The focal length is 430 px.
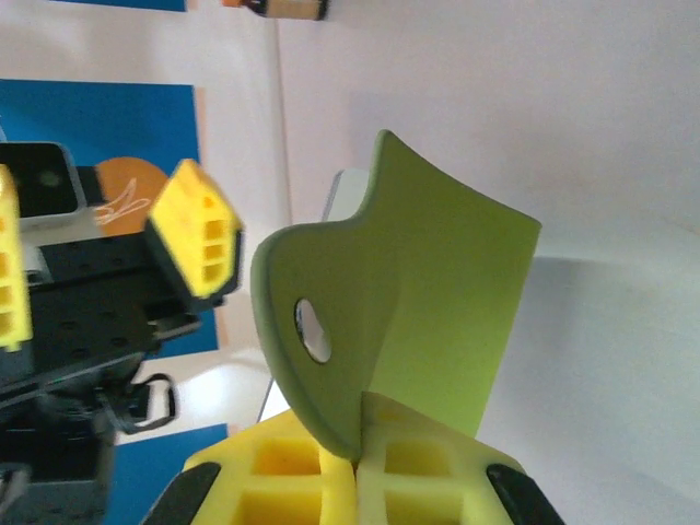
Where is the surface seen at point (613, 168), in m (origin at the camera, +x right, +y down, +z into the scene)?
(0.095, -0.034, 0.153)

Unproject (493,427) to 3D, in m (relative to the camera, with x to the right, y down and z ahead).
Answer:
(0.080, 0.090, 0.234)

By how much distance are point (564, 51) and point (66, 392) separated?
275 millimetres

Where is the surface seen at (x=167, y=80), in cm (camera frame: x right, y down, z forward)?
(-27.2, -27.6, 64.5)

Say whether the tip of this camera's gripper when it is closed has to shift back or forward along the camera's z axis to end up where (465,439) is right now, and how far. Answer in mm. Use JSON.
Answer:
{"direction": "back", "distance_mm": 22}

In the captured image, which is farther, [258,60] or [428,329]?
[258,60]

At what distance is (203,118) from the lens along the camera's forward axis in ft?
2.18

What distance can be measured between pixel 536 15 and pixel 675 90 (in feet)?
0.24

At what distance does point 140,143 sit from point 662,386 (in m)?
0.68

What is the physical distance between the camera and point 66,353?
184mm

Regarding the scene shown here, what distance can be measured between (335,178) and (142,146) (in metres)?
0.36

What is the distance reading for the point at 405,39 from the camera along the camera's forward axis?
0.28 meters

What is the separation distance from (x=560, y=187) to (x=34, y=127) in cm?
68.6

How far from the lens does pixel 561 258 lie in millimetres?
179

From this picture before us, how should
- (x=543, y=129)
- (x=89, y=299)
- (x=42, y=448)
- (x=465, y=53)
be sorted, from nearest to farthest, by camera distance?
(x=543, y=129) → (x=89, y=299) → (x=465, y=53) → (x=42, y=448)

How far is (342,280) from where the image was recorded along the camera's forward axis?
85 millimetres

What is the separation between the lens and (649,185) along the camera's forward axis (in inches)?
5.58

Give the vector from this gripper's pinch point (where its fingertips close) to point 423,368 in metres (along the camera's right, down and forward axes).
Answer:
(0.021, -0.002, 0.035)

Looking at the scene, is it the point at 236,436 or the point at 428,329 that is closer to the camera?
the point at 236,436

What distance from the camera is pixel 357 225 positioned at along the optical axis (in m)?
0.09

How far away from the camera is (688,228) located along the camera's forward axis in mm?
131

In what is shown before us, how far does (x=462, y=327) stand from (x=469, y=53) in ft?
0.52

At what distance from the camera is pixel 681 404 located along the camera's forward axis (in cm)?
13.8

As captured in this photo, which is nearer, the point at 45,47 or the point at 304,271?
the point at 304,271

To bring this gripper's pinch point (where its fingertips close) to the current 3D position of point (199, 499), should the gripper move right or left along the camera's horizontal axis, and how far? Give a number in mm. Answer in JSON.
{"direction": "left", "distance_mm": 21}

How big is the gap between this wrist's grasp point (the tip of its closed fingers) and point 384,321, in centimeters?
2.4

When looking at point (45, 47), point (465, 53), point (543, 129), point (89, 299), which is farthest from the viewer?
point (45, 47)
